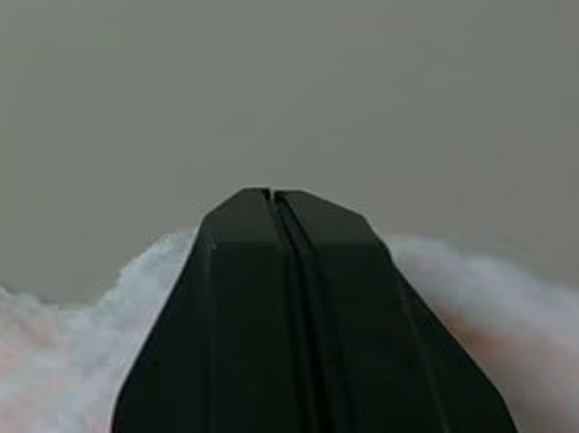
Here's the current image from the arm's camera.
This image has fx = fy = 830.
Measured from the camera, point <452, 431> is 6.5 centimetres away.
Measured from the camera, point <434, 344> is 7.1 centimetres away.
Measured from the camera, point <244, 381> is 6.4 centimetres away.
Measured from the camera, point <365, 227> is 8.3 centimetres away.
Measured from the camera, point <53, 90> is 22.1 centimetres away.
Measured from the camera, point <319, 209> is 8.6 centimetres away.
